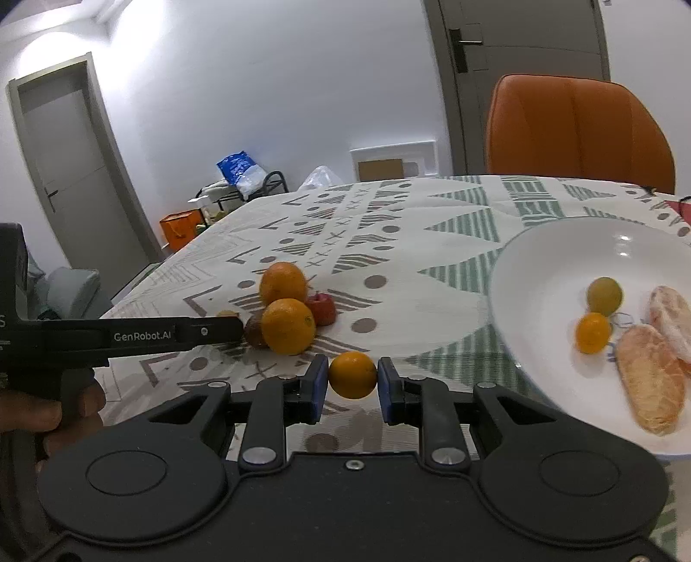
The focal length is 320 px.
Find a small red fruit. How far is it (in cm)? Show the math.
Location: (322, 307)
Edge pixels: (315, 294), (330, 324)
Size in the image = √((330 - 315)² + (324 - 294)²) = 34 px
True size ≈ 2.6 cm
Distance from the camera = focal length × true size / size in the image = 320 × 2.6 / 34 = 24.5 cm
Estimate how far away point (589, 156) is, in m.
0.538
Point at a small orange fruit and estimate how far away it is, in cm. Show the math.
Location: (289, 328)
Edge pixels: (288, 298), (288, 354)
Size in the image = 354 - 298 = 56 px
True size ≈ 3.9 cm
Distance from the camera = focal length × true size / size in the image = 320 × 3.9 / 56 = 22.3 cm
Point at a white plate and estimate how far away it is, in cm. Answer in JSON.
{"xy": [543, 272], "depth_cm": 20.3}
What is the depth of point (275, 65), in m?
1.486
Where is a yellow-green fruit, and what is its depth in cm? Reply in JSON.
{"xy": [605, 295], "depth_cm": 16.4}
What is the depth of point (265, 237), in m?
0.407
